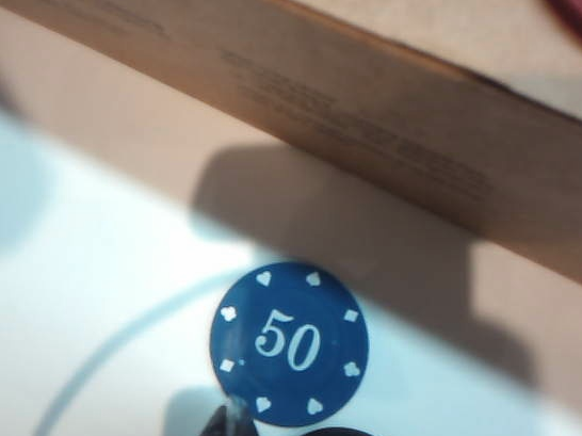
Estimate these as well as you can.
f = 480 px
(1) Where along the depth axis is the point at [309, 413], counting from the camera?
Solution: ~11.7 cm
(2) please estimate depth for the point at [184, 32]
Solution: ~9.0 cm
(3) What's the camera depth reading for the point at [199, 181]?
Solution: ~12.9 cm
